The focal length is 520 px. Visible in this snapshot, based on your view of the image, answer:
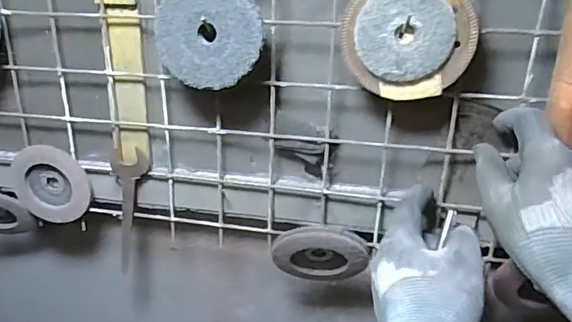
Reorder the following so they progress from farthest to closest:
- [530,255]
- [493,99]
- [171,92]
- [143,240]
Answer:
[143,240] > [171,92] > [493,99] > [530,255]

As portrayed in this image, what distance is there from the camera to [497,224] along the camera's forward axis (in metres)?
0.41

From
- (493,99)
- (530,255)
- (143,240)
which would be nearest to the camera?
(530,255)

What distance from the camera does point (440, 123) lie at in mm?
481

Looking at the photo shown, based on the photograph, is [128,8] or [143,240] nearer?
[128,8]

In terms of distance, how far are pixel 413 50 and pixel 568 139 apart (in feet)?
0.45

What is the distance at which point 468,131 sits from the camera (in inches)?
18.97

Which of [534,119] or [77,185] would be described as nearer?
[534,119]

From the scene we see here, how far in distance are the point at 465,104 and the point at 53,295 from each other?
610 millimetres

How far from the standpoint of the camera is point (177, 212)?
563 mm

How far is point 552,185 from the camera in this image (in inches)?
14.83

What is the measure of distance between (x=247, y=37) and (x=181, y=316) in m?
0.42

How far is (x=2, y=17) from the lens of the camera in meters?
0.49

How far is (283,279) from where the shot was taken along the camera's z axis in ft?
2.12

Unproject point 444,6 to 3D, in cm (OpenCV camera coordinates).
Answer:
(12.4, -12.2, 41.2)

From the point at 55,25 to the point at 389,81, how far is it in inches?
12.72

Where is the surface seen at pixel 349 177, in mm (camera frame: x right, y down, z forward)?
(62, 16, 527)

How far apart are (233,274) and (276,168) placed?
0.19m

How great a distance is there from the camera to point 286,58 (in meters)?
0.50

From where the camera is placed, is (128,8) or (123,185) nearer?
(128,8)

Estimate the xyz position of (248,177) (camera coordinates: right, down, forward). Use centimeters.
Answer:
(-4.0, 1.7, 53.2)

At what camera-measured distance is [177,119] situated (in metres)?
0.52

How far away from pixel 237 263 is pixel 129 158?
195mm
